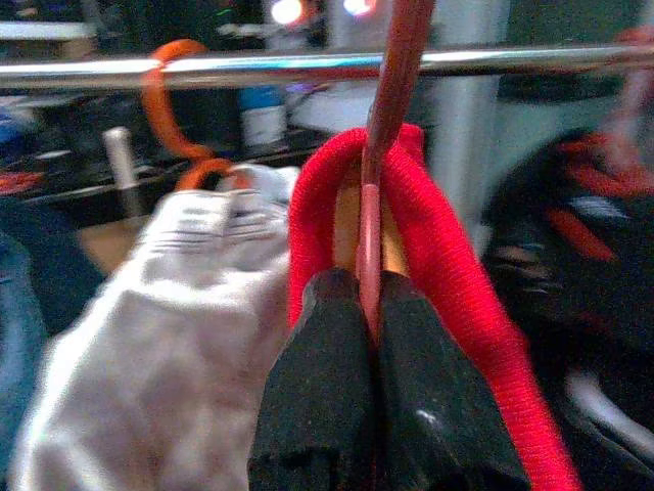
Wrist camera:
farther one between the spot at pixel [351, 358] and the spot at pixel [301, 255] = spot at pixel [301, 255]
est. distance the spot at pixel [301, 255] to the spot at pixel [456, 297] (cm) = 4.7
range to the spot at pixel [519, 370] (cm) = 9.8
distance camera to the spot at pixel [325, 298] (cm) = 7.8
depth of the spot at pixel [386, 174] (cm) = 11.4
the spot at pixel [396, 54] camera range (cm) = 7.2
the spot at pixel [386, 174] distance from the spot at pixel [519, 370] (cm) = 6.0
